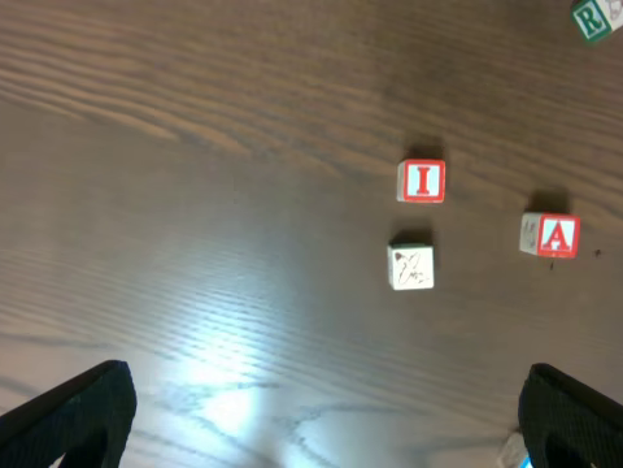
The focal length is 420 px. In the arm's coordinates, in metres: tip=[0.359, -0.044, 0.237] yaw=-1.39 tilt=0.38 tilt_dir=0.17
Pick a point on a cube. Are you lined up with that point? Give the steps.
Cube: pixel (549, 233)
Where the gripper would land: (322, 253)
Gap right in the picture: about 0.166 m
Gap up in the picture: about 0.019 m
Picture right, in the arm's axes = (cos(yaw), sin(yaw)) = (cos(-1.39), sin(-1.39)) = (0.180, -0.984)
Picture up, in the arm's axes = (-sin(yaw), cos(yaw)) = (0.984, 0.180)
Move = gap right * picture right + gap up * picture up = 0.166 * (0.180, -0.984) + 0.019 * (0.984, 0.180) = (0.049, -0.160) m
Goal = tip + move = (0.359, -0.044) + (0.049, -0.160) = (0.408, -0.204) m
Distance to move = sqrt(0.049^2 + (-0.160)^2) = 0.167 m
Lined up (within 0.02 m)? 0.167 >= 0.02, so no
